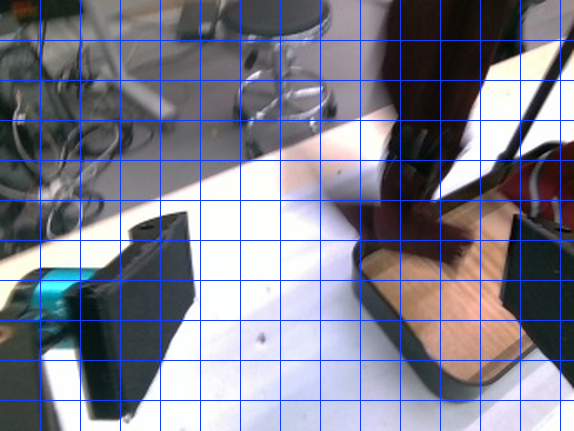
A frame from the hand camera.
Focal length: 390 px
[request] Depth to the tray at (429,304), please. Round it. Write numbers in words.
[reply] Twenty-two centimetres.
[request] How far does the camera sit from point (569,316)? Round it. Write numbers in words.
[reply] Seven centimetres.
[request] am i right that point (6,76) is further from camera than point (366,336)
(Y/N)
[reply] Y.
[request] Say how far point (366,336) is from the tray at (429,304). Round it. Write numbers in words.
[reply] Four centimetres.
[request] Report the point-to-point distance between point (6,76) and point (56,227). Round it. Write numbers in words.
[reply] Fifty centimetres.
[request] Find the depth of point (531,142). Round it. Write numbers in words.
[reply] Thirty-two centimetres.
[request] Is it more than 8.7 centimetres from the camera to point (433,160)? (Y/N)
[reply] Y.
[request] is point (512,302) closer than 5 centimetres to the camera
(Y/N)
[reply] N.
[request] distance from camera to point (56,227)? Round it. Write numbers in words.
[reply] One hundred eighteen centimetres.
